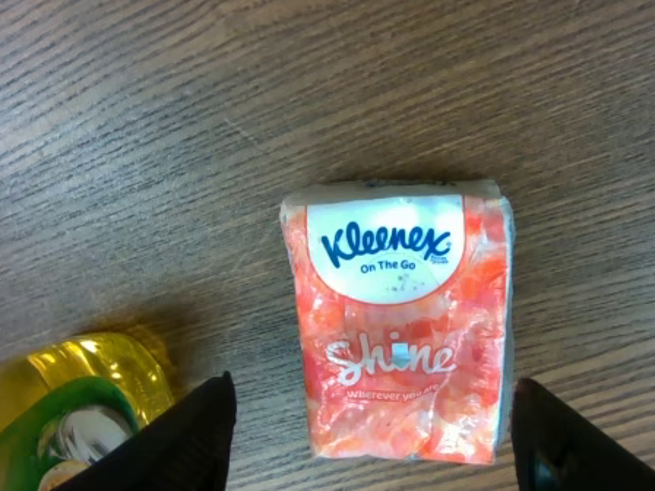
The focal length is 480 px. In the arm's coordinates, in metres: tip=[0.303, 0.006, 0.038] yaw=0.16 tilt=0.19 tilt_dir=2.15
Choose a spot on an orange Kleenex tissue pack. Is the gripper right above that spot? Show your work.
Orange Kleenex tissue pack: pixel (398, 247)
Going straight down, the gripper lands at: (379, 343)
Error right in the image ≈ 0.005 m
Error up in the image ≈ 0.025 m
Image right, in the arm's axes = (cos(yaw), sin(yaw)) = (cos(0.16), sin(0.16)) = (0.987, 0.159)
Image up, in the arm's axes = (-sin(yaw), cos(yaw)) = (-0.159, 0.987)
Move = error right · image right + error up · image up = 0.005 · (0.987, 0.159) + 0.025 · (-0.159, 0.987) = (0.001, 0.025) m
Goal = tip + move = (0.303, 0.006) + (0.001, 0.025) = (0.304, 0.031) m
Length of the move = √(0.001² + 0.025²) = 0.025 m
Lined up (within 0.02 m)? 0.025 ≥ 0.02, so no
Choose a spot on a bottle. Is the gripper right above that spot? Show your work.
Bottle: pixel (31, 424)
Going straight down, the gripper lands at: (379, 343)
Error right in the image ≈ -0.084 m
Error up in the image ≈ -0.020 m
Image right, in the arm's axes = (cos(yaw), sin(yaw)) = (cos(0.16), sin(0.16)) = (0.987, 0.159)
Image up, in the arm's axes = (-sin(yaw), cos(yaw)) = (-0.159, 0.987)
Move = error right · image right + error up · image up = -0.084 · (0.987, 0.159) + (-0.020) · (-0.159, 0.987) = (-0.080, -0.033) m
Goal = tip + move = (0.303, 0.006) + (-0.080, -0.033) = (0.223, -0.027) m
Length of the move = √((-0.080)² + (-0.033)²) = 0.087 m
Lined up (within 0.02 m)? 0.087 ≥ 0.02, so no
